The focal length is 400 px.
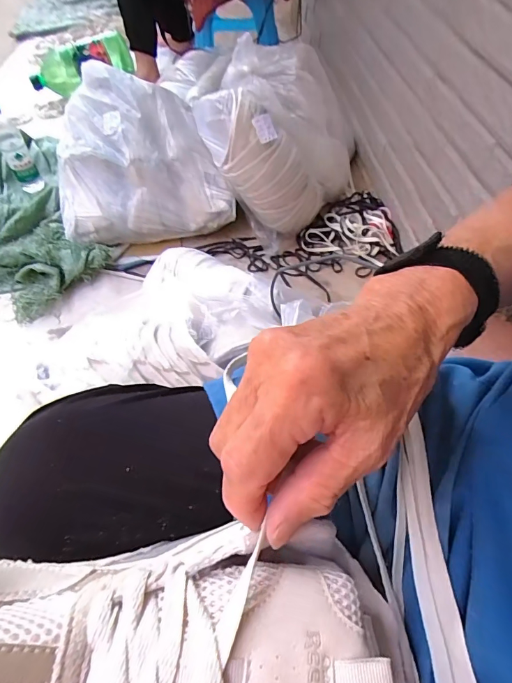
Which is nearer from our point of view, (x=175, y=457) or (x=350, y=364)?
(x=350, y=364)

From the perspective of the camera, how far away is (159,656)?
146 millimetres

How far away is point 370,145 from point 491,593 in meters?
1.12

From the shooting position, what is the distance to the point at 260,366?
16.3 centimetres

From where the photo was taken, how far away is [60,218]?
102.9cm

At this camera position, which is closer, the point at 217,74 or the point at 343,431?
the point at 343,431

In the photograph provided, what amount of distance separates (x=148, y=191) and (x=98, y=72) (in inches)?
12.32

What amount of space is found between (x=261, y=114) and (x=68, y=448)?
33.01 inches

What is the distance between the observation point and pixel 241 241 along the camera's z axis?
40.60 inches

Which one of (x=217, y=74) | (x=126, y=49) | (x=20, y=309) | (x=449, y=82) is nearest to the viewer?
(x=449, y=82)

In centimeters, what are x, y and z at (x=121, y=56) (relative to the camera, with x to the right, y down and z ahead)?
(-51.2, -107.9, 153.3)

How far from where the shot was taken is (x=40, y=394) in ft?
2.09

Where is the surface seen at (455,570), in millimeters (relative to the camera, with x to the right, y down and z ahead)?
(106, 122, 215)

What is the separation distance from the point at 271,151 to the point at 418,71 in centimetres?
34.7

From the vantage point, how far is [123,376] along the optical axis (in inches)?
25.33

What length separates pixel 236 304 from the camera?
0.62m

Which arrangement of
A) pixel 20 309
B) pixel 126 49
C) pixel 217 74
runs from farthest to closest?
pixel 126 49 > pixel 217 74 > pixel 20 309

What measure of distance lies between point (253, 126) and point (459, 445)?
0.80m

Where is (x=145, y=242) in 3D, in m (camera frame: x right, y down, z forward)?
(-0.280, -0.250, 1.022)

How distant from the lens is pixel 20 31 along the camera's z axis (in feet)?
6.83

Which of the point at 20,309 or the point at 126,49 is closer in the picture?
the point at 20,309

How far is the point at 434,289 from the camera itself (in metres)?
0.19

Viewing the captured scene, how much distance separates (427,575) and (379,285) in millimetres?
159
